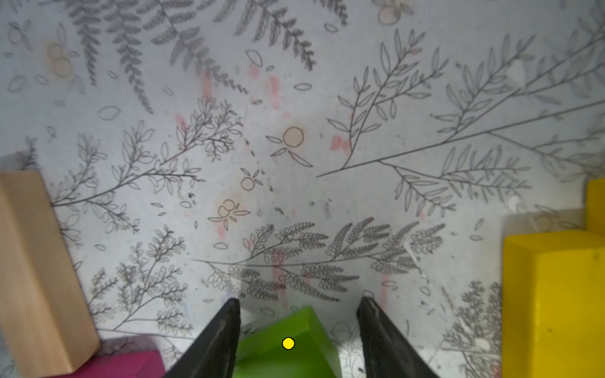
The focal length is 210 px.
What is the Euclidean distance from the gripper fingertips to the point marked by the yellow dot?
0.013 metres
